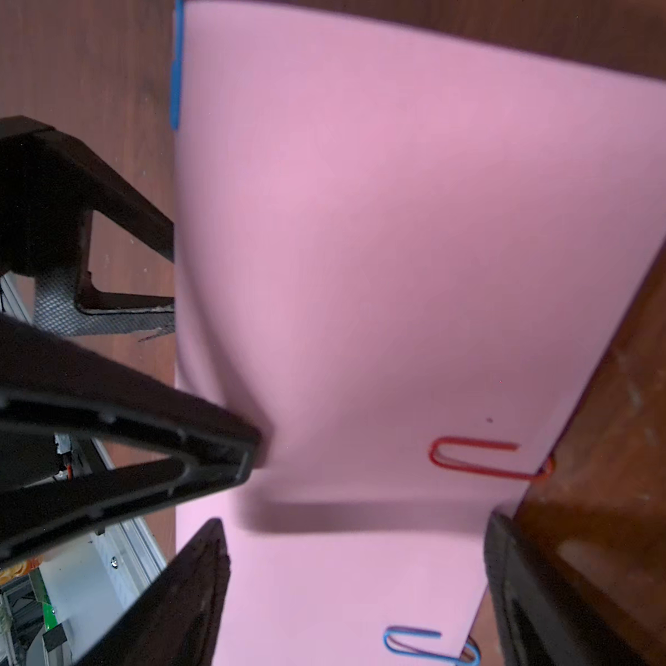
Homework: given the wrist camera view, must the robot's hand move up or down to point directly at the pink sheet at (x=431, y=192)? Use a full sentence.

In the gripper's camera frame, the direction toward the pink sheet at (x=431, y=192) is up.

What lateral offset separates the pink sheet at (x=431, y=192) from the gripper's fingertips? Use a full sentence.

The side-to-side move that centers the gripper on the pink sheet at (x=431, y=192) is 13 mm to the right.

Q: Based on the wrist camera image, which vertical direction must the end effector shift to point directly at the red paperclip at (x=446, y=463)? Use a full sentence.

In this camera frame, the fingers aim at the red paperclip at (x=446, y=463) once they move up.

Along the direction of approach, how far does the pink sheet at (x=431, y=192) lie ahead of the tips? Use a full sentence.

The approach depth from the fingertips to the pink sheet at (x=431, y=192) is about 10 mm.

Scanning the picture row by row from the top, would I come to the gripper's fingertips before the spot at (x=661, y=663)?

Yes.

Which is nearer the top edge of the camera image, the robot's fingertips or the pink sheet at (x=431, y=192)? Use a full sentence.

The pink sheet at (x=431, y=192) is nearer the top of the camera image than the robot's fingertips.

